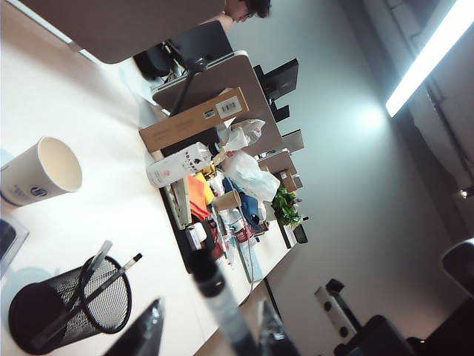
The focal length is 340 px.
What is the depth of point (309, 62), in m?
4.785
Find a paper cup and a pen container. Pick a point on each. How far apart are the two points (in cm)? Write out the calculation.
Paper cup: at (45, 172), depth: about 38.7 cm
Pen container: at (56, 311), depth: about 36.4 cm
Difference in the image plane: about 15.3 cm
Depth difference = 38.7 - 36.4 = 2.3 cm
Total distance = sqrt(difference in the image plane^2 + depth difference^2) = sqrt(15.3^2 + 2.3^2) = 15.5 cm
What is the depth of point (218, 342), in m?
2.662
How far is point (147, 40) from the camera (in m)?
0.773
